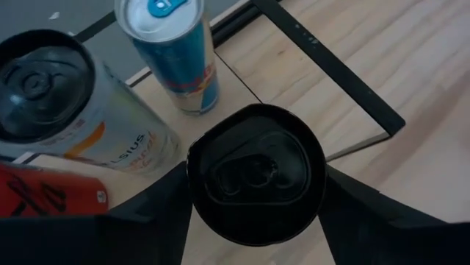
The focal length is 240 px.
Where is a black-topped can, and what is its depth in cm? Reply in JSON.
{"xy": [76, 116], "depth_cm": 10.1}
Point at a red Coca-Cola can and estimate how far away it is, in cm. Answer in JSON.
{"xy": [41, 191], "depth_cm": 15.6}
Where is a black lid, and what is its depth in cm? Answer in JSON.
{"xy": [46, 63], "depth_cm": 10.6}
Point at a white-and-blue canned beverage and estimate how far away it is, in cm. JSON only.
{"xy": [165, 24], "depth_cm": 13.6}
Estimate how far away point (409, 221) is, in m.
0.06
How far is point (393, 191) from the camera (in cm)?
28.3
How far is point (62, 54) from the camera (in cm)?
10.8
